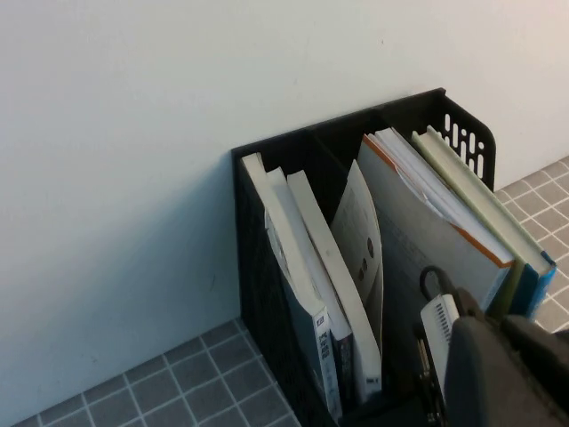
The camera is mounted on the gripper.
- 3D dist the thin white cover at (357, 222) to the surface at (560, 109): 46 cm
- sensor-to-thin white cover at (357, 222) distance: 52 cm
- estimated depth of the stand at (258, 267): 58 cm
- the surface at (460, 168) camera distance: 54 cm
- farther item, the surface at (198, 299) vs the surface at (484, 287): The surface at (198, 299)
- the surface at (109, 144) camera depth: 45 cm
- distance from camera to the surface at (500, 238): 47 cm
- more distant: the surface at (560, 109) or the surface at (462, 166): The surface at (560, 109)
